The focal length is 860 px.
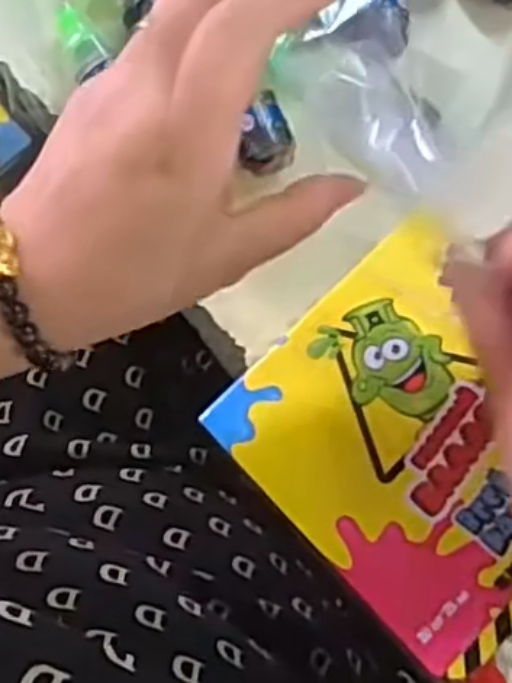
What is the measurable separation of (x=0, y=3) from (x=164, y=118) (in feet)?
0.832

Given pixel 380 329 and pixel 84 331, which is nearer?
pixel 84 331

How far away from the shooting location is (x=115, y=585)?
0.355 metres

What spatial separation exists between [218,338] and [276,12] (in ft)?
0.727

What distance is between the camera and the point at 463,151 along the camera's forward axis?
41.6 centimetres

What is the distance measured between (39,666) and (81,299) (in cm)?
10.6

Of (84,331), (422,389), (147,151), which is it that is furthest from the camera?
(422,389)

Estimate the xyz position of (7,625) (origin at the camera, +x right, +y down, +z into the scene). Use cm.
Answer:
(-7.0, 7.9, 24.5)

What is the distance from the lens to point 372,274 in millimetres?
354

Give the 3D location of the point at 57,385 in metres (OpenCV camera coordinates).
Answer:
(-0.108, 0.023, 0.461)

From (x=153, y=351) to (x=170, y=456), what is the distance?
60 millimetres

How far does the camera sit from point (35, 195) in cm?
26.9

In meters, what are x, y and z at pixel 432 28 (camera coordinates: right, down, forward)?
(0.096, -0.171, 0.458)

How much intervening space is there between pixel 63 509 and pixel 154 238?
0.624 ft

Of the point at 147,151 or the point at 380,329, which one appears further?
the point at 380,329

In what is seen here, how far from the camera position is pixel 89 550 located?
1.214 feet

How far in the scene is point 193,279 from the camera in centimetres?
27.7

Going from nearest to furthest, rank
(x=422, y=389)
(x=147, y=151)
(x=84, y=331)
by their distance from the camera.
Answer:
1. (x=147, y=151)
2. (x=84, y=331)
3. (x=422, y=389)

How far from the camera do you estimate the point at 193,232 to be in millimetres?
265

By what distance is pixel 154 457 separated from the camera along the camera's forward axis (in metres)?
0.461

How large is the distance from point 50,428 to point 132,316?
194 mm

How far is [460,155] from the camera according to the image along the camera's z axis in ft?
1.361
